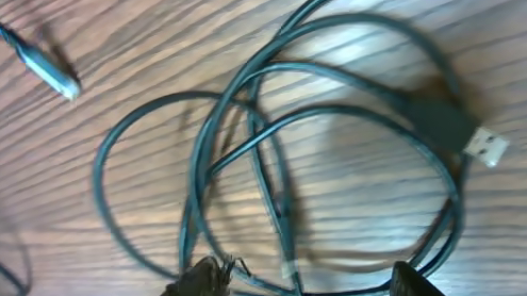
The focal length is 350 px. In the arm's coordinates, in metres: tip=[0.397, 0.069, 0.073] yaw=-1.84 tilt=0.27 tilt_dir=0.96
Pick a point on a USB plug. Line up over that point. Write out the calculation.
USB plug: pixel (489, 147)
Spot straight below the gripper: (354, 169)
Gap right in the picture ≈ 0.056 m
Gap up in the picture ≈ 0.019 m
Picture right, in the arm's axes = (cos(yaw), sin(yaw)) = (cos(-1.84), sin(-1.84)) = (-0.266, -0.964)
Picture up, in the arm's axes = (-sin(yaw), cos(yaw)) = (0.964, -0.266)
Move = gap right × picture right + gap up × picture up = 0.056 × (-0.266, -0.964) + 0.019 × (0.964, -0.266) = (0.003, -0.059) m
Goal = tip + move = (0.397, 0.069) + (0.003, -0.059) = (0.400, 0.010) m
Distance to move = √(0.003² + (-0.059)²) = 0.059 m
Lined up before moving (within 0.02 m)? 0.059 ≥ 0.02, so no
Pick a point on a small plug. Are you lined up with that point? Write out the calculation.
Small plug: pixel (53, 76)
Spot straight below the gripper: (354, 169)
Gap right in the picture ≈ -0.177 m
Gap up in the picture ≈ 0.038 m
Picture right, in the arm's axes = (cos(yaw), sin(yaw)) = (cos(-1.84), sin(-1.84)) = (-0.266, -0.964)
Picture up, in the arm's axes = (-sin(yaw), cos(yaw)) = (0.964, -0.266)
Move = gap right × picture right + gap up × picture up = -0.177 × (-0.266, -0.964) + 0.038 × (0.964, -0.266) = (0.084, 0.161) m
Goal = tip + move = (0.397, 0.069) + (0.084, 0.161) = (0.481, 0.230) m
Distance to move = √(0.084² + 0.161²) = 0.182 m
Lined up (within 0.02 m)? 0.182 ≥ 0.02, so no
